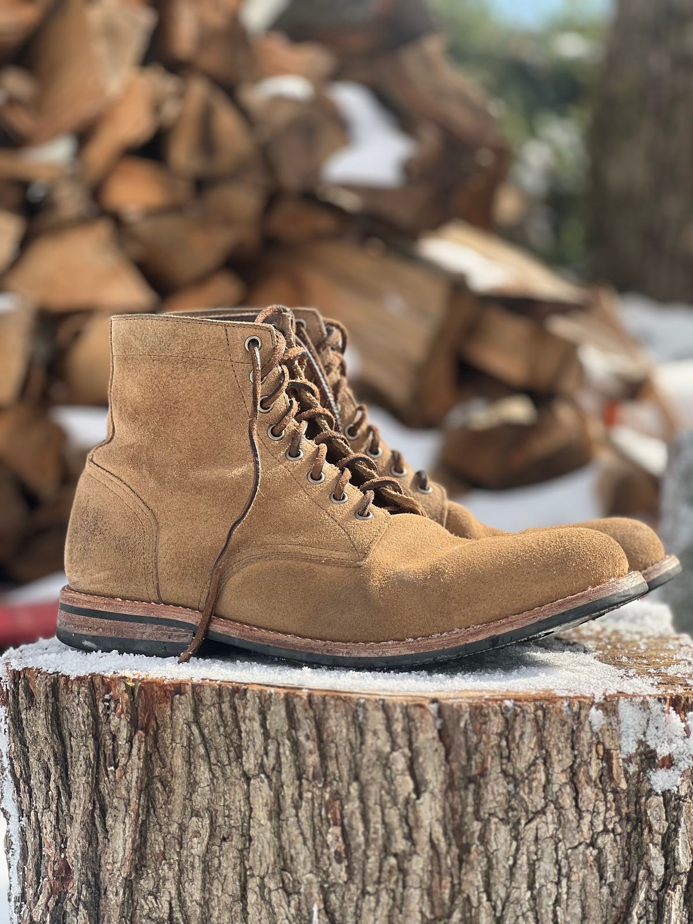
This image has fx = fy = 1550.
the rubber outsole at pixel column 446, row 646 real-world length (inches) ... 11.8
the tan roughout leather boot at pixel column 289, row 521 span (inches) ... 11.5
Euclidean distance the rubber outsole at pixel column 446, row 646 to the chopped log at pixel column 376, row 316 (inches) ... 35.3
